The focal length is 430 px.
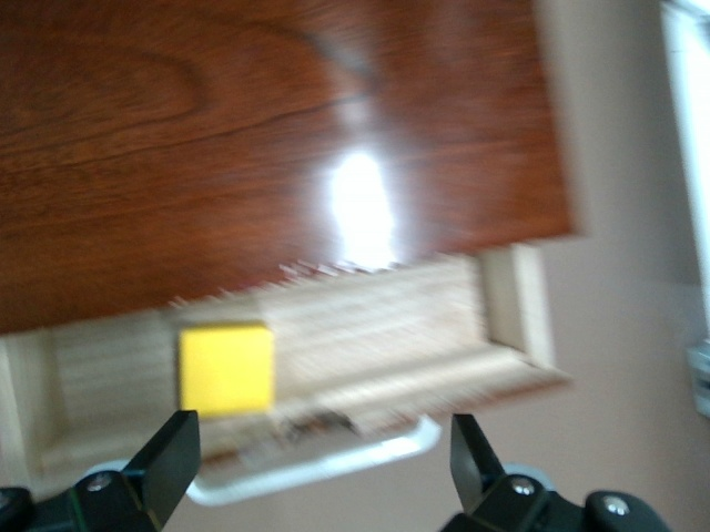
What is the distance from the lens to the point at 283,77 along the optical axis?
22.1 centimetres

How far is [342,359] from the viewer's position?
0.31 m

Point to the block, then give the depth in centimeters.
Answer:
[226, 368], 26.4 centimeters

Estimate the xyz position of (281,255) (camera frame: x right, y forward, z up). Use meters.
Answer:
(-0.039, 0.219, 0.006)

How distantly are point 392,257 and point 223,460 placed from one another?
0.15m

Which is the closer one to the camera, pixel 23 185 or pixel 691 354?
pixel 23 185

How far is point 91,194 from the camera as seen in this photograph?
0.20 meters

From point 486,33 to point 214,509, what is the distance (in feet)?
1.47

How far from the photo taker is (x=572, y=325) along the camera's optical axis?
19.13 inches

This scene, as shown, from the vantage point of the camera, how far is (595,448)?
0.50 m

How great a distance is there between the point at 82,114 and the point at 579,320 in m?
0.50

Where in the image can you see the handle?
(333, 458)

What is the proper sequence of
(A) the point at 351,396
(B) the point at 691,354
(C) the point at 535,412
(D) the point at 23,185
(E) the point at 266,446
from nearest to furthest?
1. (D) the point at 23,185
2. (E) the point at 266,446
3. (A) the point at 351,396
4. (C) the point at 535,412
5. (B) the point at 691,354

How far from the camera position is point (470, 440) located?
0.13 metres

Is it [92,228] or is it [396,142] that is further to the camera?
[396,142]

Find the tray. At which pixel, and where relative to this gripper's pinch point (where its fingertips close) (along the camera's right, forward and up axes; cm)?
[366, 321], offset (1.7, 15.3, 2.0)

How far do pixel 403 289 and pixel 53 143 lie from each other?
229 millimetres

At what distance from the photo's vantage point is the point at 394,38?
23.3 cm

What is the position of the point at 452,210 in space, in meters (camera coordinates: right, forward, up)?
(0.053, 0.239, 0.032)

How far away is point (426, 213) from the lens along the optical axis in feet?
0.78
